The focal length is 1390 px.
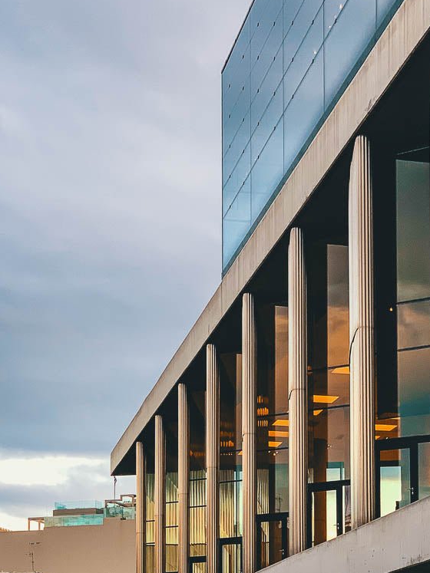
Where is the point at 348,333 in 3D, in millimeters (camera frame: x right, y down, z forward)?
(2227, 779, 23149)

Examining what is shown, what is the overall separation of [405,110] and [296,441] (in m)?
6.51

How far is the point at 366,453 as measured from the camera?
19548 millimetres

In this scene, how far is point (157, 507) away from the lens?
39057 mm

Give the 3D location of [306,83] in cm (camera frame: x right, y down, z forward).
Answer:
(169, -375, 2572)

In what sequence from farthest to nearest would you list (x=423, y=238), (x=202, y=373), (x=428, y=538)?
1. (x=202, y=373)
2. (x=423, y=238)
3. (x=428, y=538)

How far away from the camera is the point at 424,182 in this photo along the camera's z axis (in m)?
19.9

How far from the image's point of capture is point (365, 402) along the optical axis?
19.7 meters

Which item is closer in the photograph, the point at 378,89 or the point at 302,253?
the point at 378,89

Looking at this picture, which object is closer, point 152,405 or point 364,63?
point 364,63

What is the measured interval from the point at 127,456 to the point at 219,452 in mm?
13560

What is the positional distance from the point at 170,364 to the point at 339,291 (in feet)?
43.3

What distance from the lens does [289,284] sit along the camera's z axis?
981 inches

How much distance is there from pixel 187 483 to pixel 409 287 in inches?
658

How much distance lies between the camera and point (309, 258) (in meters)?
24.9

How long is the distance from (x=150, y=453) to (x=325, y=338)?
19.1 meters

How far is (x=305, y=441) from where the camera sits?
23483 millimetres

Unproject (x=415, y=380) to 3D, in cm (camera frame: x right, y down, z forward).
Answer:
(274, 128, 1905)

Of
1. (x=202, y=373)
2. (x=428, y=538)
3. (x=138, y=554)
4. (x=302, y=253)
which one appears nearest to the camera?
(x=428, y=538)

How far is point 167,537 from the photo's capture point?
38.9 metres

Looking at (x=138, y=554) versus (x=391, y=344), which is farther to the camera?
(x=138, y=554)

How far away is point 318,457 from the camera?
2416 centimetres

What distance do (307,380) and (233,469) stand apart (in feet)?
27.8
